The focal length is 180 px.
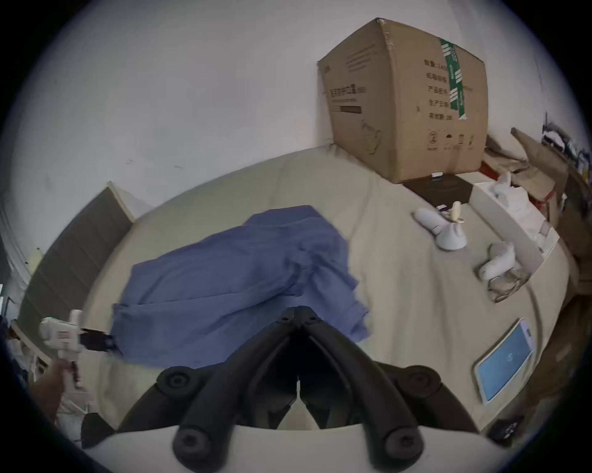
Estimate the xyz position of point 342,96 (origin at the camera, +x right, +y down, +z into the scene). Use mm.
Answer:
(198, -593, 568)

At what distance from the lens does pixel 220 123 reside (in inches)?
29.66

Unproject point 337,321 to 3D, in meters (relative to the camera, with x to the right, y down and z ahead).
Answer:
(0.058, 0.119, 0.222)

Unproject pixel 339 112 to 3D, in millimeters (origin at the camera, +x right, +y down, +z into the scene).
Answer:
(205, -583, 671)

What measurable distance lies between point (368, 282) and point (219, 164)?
3.227 ft

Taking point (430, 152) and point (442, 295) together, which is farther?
point (430, 152)

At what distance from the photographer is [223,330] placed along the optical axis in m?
0.245

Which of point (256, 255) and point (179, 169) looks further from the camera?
point (179, 169)

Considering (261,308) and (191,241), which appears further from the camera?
(191,241)

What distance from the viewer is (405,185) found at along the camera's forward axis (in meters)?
0.441

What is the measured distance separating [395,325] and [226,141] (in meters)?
1.042

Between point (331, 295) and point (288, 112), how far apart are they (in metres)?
0.923

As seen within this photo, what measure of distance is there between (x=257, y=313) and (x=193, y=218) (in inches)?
19.71

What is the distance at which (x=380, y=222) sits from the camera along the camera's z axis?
0.354 metres

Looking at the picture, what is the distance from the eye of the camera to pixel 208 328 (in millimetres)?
248

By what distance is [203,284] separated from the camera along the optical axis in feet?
1.057

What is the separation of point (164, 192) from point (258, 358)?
1.259 meters

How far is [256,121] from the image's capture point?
789mm

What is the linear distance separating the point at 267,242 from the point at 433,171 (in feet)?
1.871

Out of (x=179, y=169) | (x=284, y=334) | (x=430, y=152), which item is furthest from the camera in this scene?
(x=179, y=169)

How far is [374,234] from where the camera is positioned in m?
0.333

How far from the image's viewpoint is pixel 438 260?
249 mm

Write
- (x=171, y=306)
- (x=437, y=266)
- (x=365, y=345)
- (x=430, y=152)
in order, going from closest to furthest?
(x=365, y=345) < (x=437, y=266) < (x=171, y=306) < (x=430, y=152)
